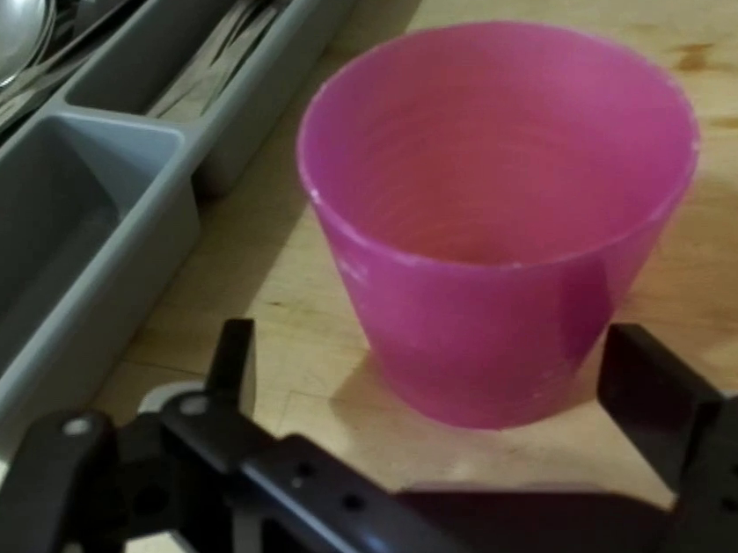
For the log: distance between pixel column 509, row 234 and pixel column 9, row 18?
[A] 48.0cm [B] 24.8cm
[B]
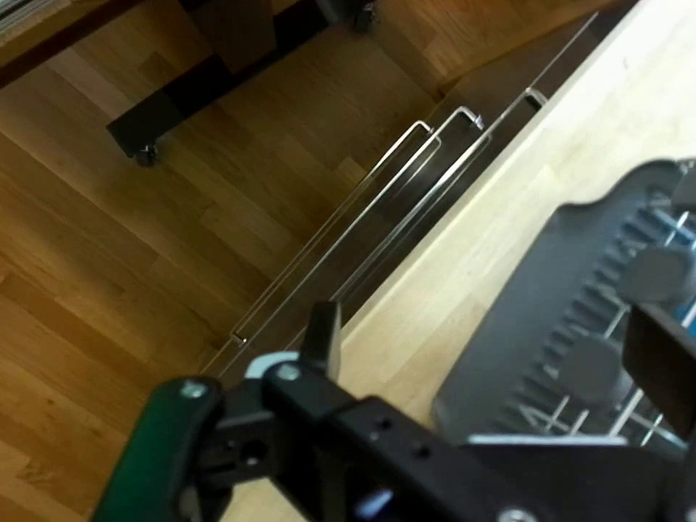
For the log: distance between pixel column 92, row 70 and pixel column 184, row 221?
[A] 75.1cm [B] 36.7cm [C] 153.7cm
[B]
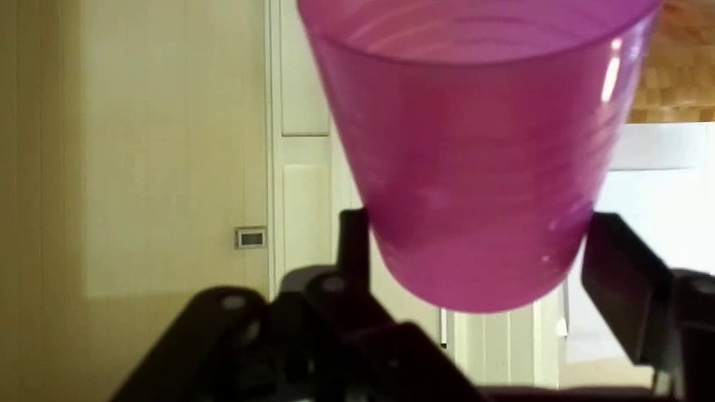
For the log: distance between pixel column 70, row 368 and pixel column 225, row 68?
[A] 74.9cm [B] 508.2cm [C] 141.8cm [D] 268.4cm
[C]
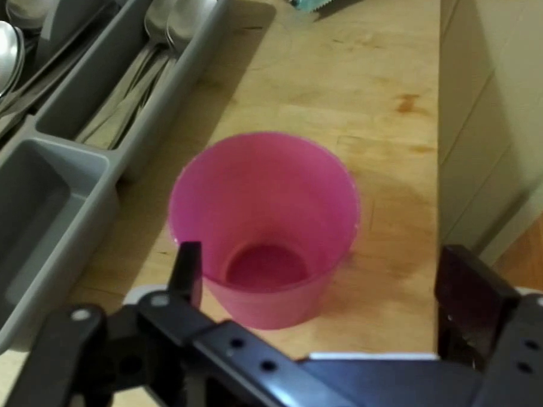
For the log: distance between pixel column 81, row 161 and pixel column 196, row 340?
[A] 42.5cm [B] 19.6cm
[B]
